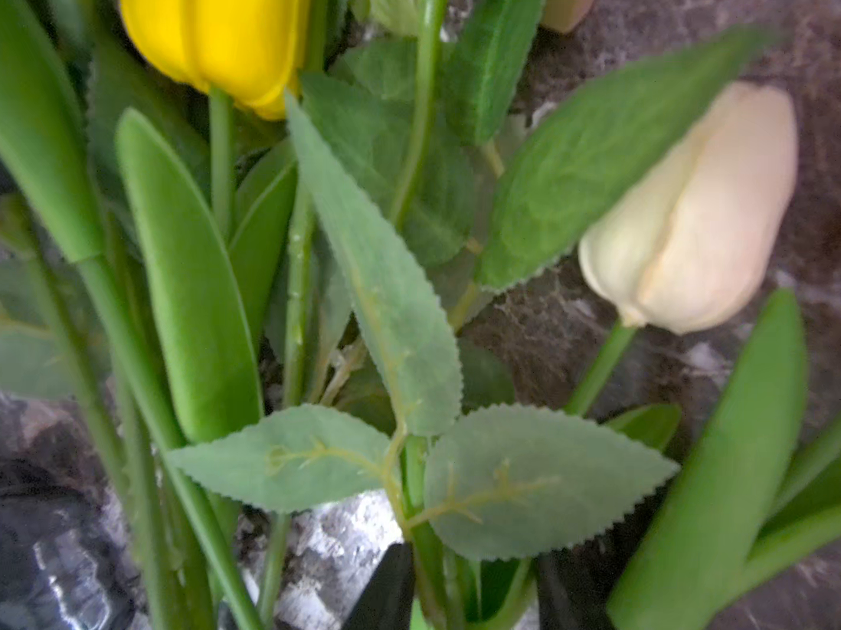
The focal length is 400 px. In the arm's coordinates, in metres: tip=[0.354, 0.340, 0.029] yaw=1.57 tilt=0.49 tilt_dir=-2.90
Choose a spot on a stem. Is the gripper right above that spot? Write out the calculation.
Stem: pixel (432, 45)
Spot straight below the gripper: (478, 536)
Gap right in the picture ~ -0.008 m
Gap up in the picture ~ 0.109 m
Picture right, in the arm's axes = (cos(yaw), sin(yaw)) = (cos(1.57), sin(1.57)) = (0.001, 1.000)
Picture up, in the arm's axes = (-sin(yaw), cos(yaw)) = (-1.000, 0.001)
Move = gap right * picture right + gap up * picture up = -0.008 * (0.001, 1.000) + 0.109 * (-1.000, 0.001) = (-0.109, -0.008) m
New position = tip + move = (0.354, 0.340) + (-0.109, -0.008) = (0.245, 0.332) m
Distance to move = sqrt((-0.109)**2 + (-0.008)**2) = 0.109 m
Lined up (within 0.02 m)? 0.109 >= 0.02, so no
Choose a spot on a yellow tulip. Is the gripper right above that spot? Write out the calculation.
Yellow tulip: pixel (216, 35)
Spot straight below the gripper: (478, 536)
Gap right in the picture ~ -0.052 m
Gap up in the picture ~ 0.109 m
Picture right, in the arm's axes = (cos(yaw), sin(yaw)) = (cos(1.57), sin(1.57)) = (0.001, 1.000)
Picture up, in the arm's axes = (-sin(yaw), cos(yaw)) = (-1.000, 0.001)
Move = gap right * picture right + gap up * picture up = -0.052 * (0.001, 1.000) + 0.109 * (-1.000, 0.001) = (-0.109, -0.052) m
New position = tip + move = (0.354, 0.340) + (-0.109, -0.052) = (0.245, 0.288) m
Distance to move = sqrt((-0.109)**2 + (-0.052)**2) = 0.121 m
Lined up (within 0.02 m)? 0.121 >= 0.02, so no
